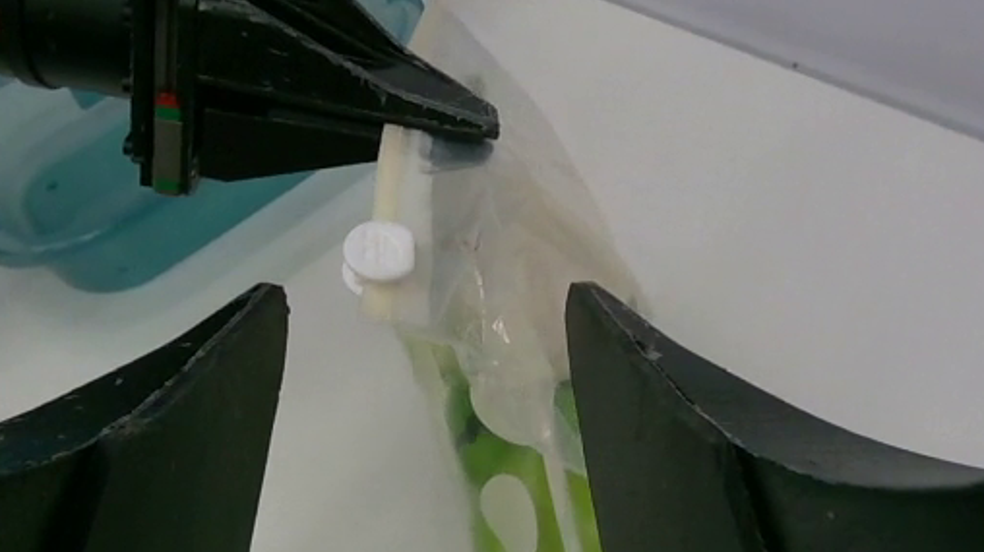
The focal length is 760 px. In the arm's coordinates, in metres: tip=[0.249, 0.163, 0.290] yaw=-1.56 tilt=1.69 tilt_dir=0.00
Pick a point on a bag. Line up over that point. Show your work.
Bag: at (471, 252)
Going straight down, the gripper lands at: (426, 316)
Error right in the image ≈ 0.009 m
Error up in the image ≈ 0.027 m
Image right, in the arm's axes = (cos(yaw), sin(yaw)) = (cos(-1.56), sin(-1.56)) = (0.011, -1.000)
Image up, in the arm's axes = (-sin(yaw), cos(yaw)) = (1.000, 0.011)
Move = error right × image right + error up × image up = 0.009 × (0.011, -1.000) + 0.027 × (1.000, 0.011) = (0.027, -0.009) m
Target = tip + move = (0.249, 0.163) + (0.027, -0.009) = (0.276, 0.154) m
Length of the move = √(0.027² + (-0.009)²) = 0.028 m
Lined up to begin with (within 0.02 m)? 0.028 ≥ 0.02, so no
